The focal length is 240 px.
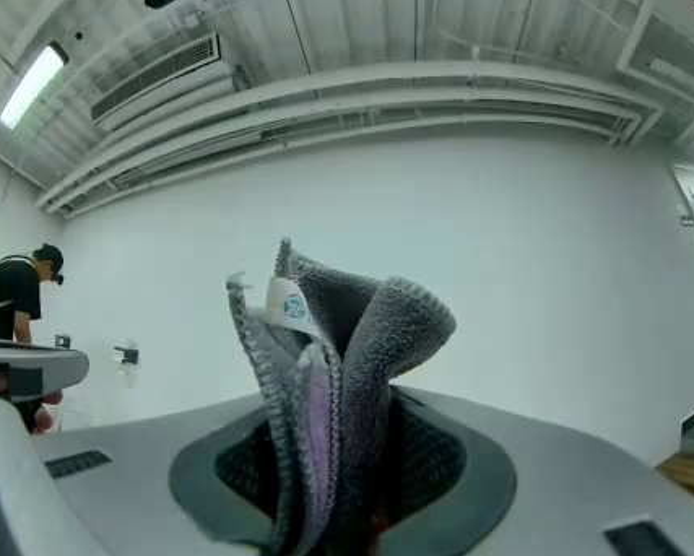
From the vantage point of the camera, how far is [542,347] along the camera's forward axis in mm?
979

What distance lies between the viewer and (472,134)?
4.735 ft

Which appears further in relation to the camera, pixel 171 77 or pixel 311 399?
pixel 171 77

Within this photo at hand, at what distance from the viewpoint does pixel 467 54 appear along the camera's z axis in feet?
3.728

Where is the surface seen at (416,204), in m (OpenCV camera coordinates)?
(0.407, -0.429, 1.353)

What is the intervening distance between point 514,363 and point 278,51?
2201 mm

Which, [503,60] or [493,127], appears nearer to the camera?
[503,60]

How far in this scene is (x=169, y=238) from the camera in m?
1.616

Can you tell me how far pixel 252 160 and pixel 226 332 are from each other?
1.275 metres

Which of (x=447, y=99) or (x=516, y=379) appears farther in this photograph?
(x=447, y=99)

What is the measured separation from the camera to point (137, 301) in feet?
4.863

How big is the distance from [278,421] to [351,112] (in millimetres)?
1776

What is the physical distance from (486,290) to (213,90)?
1.946 metres

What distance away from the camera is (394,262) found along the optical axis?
126.5 centimetres

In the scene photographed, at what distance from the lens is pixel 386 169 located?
4.799ft

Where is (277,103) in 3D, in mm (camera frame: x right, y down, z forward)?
(-455, -1121, 1335)

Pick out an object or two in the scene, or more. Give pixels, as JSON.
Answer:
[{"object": "cloth", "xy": [337, 377]}]

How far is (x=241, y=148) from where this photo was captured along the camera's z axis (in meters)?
1.612
